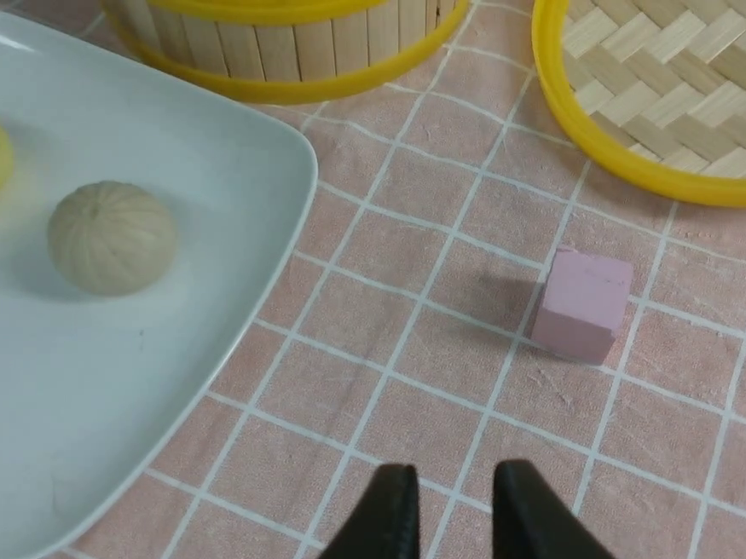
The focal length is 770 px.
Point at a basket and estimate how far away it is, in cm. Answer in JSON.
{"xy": [281, 52], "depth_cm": 38.7}
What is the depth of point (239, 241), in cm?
36.4
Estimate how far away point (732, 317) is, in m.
0.359
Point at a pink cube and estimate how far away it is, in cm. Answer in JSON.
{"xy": [585, 299], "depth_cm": 32.3}
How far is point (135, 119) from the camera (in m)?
0.394
